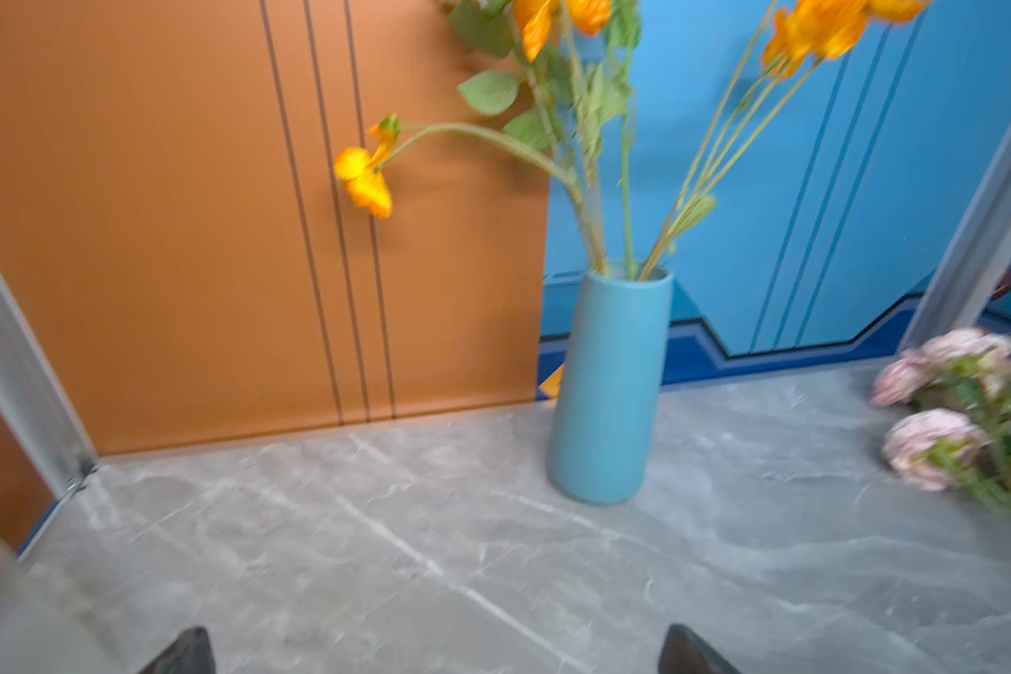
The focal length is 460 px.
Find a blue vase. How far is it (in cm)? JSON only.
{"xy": [602, 426], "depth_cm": 42.2}
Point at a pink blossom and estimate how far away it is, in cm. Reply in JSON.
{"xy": [906, 375], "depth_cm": 54.5}
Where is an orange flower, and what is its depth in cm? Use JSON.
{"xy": [820, 32], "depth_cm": 29.0}
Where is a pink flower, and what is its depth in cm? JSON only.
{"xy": [915, 434], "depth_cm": 46.2}
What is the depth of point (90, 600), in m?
0.410
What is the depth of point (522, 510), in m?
0.471
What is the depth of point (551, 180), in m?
0.515
